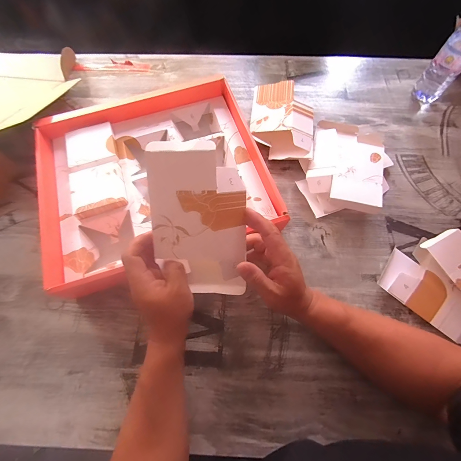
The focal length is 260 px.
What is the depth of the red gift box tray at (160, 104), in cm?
46.9
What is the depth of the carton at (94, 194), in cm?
44.6
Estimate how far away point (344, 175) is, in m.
0.464
